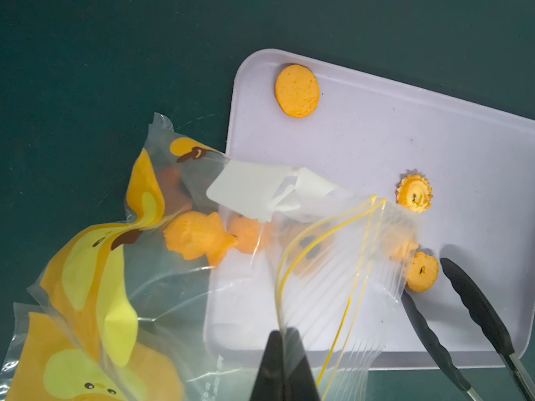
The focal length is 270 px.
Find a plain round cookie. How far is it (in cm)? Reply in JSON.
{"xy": [298, 88], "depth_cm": 23.6}
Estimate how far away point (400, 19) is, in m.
0.262
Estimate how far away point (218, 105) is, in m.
0.229
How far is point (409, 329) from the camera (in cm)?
28.7
